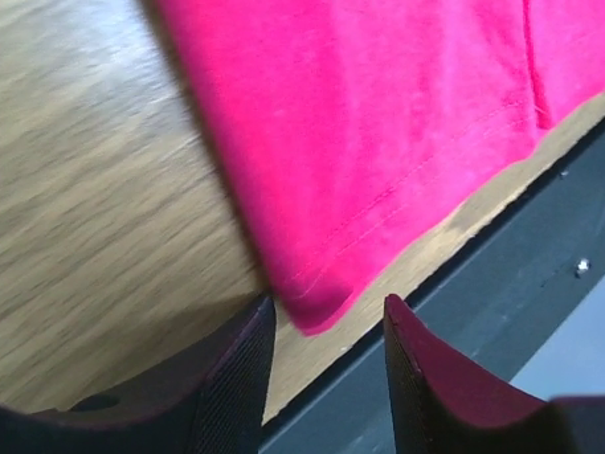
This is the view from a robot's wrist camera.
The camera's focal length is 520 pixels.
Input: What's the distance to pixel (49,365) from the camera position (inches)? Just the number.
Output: 4.7
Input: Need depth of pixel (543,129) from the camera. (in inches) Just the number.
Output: 7.4
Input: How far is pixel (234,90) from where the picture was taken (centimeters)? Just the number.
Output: 11.3
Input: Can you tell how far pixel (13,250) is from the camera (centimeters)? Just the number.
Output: 10.4
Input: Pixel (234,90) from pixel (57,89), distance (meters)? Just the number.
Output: 0.034
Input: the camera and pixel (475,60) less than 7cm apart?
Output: No
